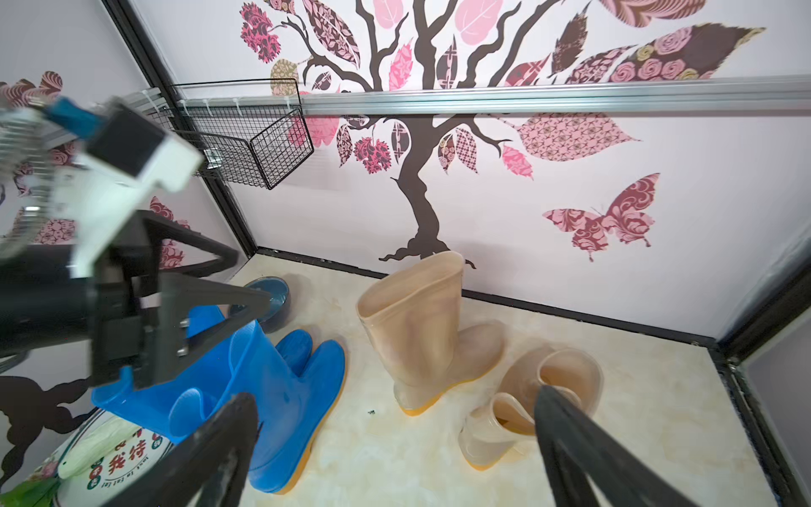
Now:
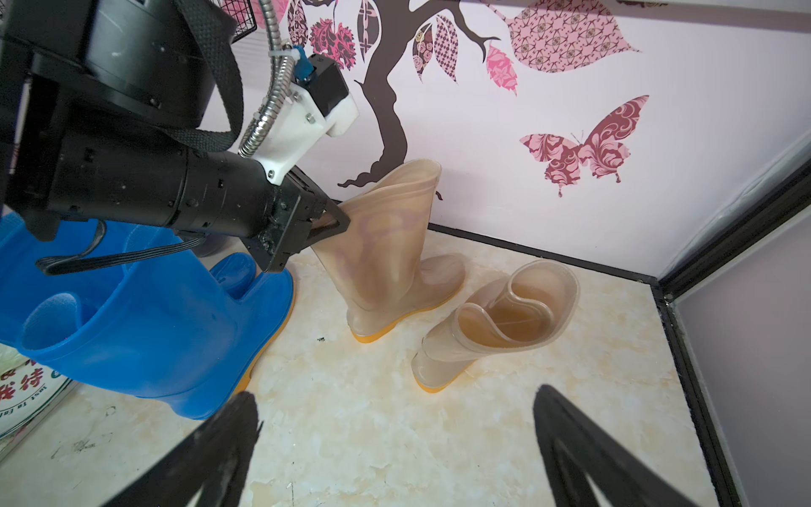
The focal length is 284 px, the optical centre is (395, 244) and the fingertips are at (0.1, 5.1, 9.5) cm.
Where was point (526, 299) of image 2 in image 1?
[556, 388]
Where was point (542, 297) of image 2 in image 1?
[571, 382]
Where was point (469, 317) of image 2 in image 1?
[503, 408]
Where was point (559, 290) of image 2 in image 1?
[586, 375]
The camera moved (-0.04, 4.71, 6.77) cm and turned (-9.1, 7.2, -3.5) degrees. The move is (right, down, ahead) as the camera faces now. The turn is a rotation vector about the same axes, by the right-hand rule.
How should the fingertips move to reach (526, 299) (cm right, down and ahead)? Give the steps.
In image 1: (556, 388)
Lens distortion: small, but non-square pixels can throw off triangulation
Depth ≈ 25.2 cm
Right of the camera ≈ 11.7 cm
Down from the camera ≈ 4.6 cm
Offset = (right, down, depth) − fingertips = (11.7, 4.6, 25.2) − (0.1, 5.1, 9.5) = (11.6, -0.5, 15.7) cm
Between the fingers? no
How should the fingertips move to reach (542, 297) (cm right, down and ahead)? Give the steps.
In image 1: (571, 382)
Lens distortion: small, but non-square pixels can throw off triangulation
Depth ≈ 25.3 cm
Right of the camera ≈ 13.1 cm
Down from the camera ≈ 4.5 cm
Offset = (right, down, depth) − fingertips = (13.1, 4.5, 25.3) − (0.1, 5.1, 9.5) = (13.0, -0.6, 15.8) cm
Between the fingers? no
